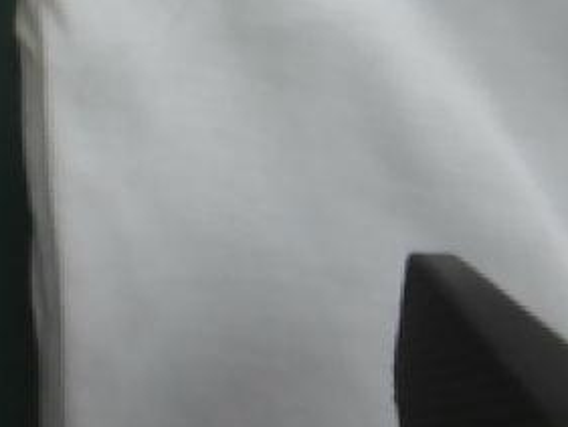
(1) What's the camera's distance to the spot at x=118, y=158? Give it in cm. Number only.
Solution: 14.6
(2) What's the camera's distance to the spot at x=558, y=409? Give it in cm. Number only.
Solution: 9.0
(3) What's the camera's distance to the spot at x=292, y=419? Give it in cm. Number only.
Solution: 15.5
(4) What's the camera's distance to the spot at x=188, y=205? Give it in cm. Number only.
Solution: 15.1
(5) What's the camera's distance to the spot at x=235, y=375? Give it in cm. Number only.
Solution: 15.3
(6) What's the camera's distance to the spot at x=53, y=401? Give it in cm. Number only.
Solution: 14.8
